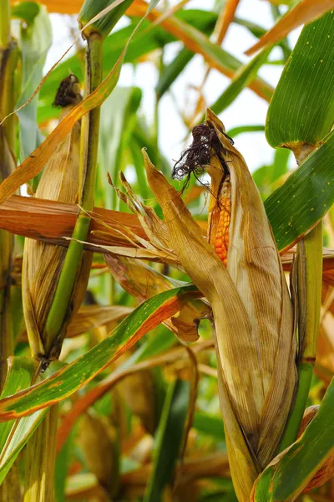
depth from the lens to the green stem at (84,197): 69.9 centimetres
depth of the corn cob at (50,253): 72.0 centimetres
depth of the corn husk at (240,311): 62.4 centimetres
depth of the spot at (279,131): 67.7 centimetres
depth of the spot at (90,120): 70.3 centimetres
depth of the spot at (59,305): 70.3 centimetres
